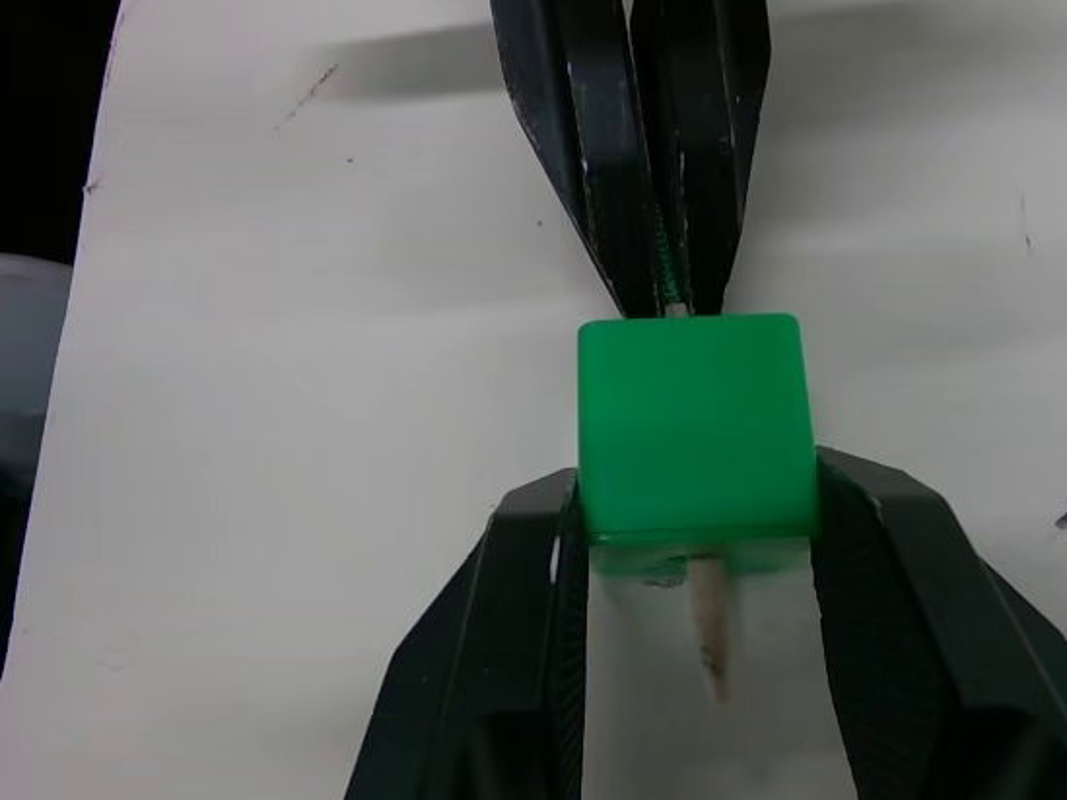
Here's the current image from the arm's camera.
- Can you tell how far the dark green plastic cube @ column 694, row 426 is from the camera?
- 8.6 cm.
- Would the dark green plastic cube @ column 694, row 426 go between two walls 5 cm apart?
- yes
